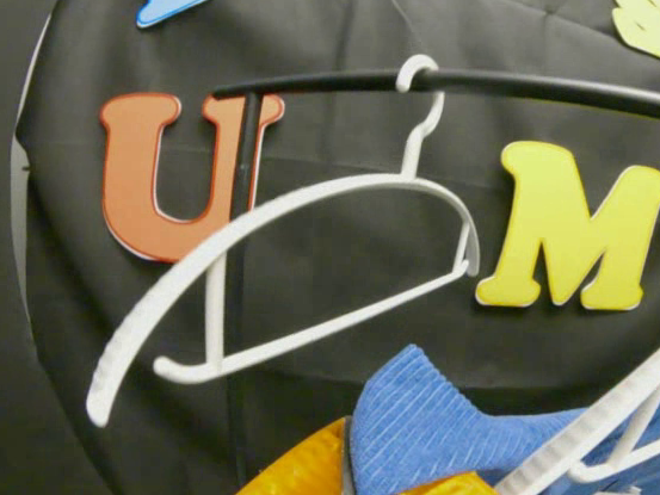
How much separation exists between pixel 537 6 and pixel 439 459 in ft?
2.345

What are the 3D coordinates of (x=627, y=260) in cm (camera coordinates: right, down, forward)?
(50.2, 2.4, 50.4)

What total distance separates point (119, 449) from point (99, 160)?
0.730 metres

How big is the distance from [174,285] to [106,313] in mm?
612

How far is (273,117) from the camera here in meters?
0.519

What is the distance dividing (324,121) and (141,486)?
107.1cm

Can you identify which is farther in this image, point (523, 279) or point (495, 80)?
point (523, 279)

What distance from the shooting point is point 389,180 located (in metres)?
0.200

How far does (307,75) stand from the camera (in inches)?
10.68

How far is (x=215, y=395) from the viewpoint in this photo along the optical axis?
634mm

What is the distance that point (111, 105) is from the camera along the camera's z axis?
52.4 centimetres

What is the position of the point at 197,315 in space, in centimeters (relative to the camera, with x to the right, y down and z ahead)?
(-21.8, 12.4, 58.7)

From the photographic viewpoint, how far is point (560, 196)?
49.4 centimetres

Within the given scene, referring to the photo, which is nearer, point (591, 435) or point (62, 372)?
point (591, 435)

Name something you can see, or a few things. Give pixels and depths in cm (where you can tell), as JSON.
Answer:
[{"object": "black rail", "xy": [597, 98], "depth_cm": 15.3}, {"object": "blue garment", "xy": [466, 432]}]

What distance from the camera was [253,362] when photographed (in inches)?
6.14

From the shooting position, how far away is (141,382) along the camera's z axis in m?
0.634

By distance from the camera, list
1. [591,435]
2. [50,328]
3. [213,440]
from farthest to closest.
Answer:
[213,440]
[50,328]
[591,435]
